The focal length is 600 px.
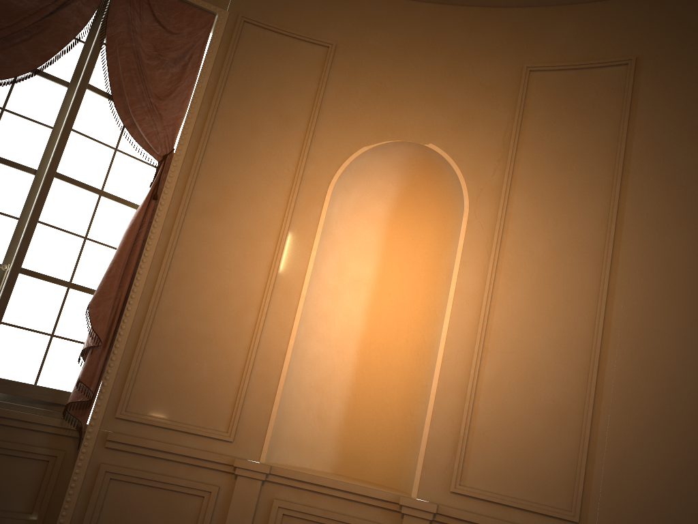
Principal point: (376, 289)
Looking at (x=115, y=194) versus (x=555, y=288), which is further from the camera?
(x=115, y=194)

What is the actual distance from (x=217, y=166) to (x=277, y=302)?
0.99 metres

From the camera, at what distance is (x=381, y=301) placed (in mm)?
4323

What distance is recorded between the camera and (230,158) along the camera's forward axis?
13.2 feet

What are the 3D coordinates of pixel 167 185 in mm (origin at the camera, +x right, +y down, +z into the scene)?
(-1339, -668, 3861)

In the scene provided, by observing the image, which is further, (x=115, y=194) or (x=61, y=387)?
(x=115, y=194)

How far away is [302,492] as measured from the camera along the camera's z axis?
3.60 metres

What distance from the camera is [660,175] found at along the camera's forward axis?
11.5 ft

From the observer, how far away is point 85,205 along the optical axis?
381 cm

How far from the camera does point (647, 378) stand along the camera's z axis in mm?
3195

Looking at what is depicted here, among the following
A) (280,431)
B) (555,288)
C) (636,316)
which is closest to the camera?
(636,316)

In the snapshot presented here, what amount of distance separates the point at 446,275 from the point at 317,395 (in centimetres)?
118

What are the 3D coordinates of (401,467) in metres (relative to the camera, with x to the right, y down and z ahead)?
(0.16, 1.13, 3.86)

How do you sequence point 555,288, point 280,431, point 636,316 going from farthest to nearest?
point 280,431 → point 555,288 → point 636,316

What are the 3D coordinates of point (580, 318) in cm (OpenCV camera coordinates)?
(117, 16, 347)

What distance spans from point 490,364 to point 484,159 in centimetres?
136

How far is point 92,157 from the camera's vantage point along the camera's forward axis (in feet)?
12.6

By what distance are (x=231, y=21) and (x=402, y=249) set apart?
1.98 meters

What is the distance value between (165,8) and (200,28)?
250 millimetres

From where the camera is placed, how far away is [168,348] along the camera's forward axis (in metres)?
3.71

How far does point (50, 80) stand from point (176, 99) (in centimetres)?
77

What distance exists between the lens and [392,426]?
4026 millimetres

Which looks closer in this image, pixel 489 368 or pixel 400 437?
pixel 489 368
